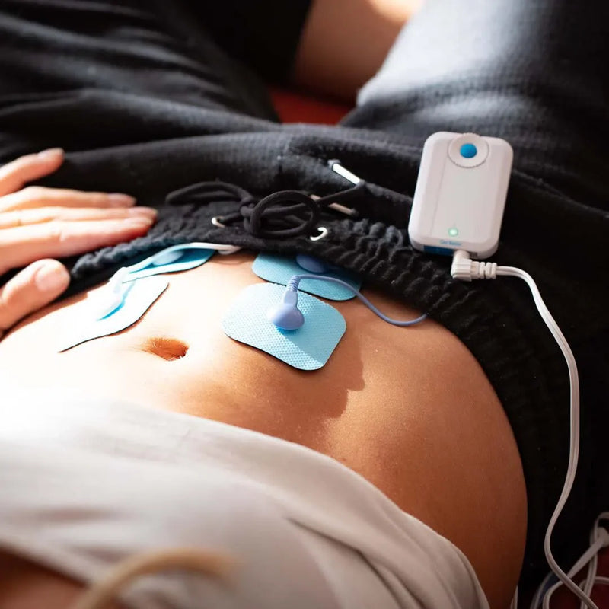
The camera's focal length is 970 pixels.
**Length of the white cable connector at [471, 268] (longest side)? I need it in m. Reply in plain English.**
Based on the photo, the length of the white cable connector at [471, 268] is estimated at 0.024 metres.

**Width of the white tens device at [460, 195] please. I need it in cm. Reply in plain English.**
The breadth of the white tens device at [460, 195] is about 4.8 centimetres.

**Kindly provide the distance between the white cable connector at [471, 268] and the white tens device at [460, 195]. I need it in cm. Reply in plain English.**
Taking depth into account, the white cable connector at [471, 268] and the white tens device at [460, 195] are 4.3 centimetres apart.

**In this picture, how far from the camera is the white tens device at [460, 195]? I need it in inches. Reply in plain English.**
The estimated depth of the white tens device at [460, 195] from the camera is 20.6 inches.

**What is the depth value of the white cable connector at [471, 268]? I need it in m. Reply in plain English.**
Measured from the camera, the white cable connector at [471, 268] is 0.508 metres away.

